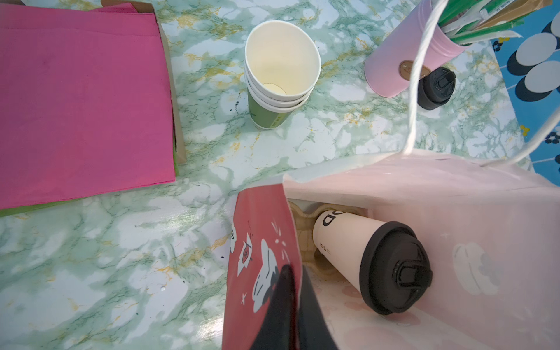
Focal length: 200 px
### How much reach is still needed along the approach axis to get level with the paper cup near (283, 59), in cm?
22.2 centimeters

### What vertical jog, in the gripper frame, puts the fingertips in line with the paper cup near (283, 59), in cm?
up: 8.8 centimeters

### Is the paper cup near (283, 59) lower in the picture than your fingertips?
no

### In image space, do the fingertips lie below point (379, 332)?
no

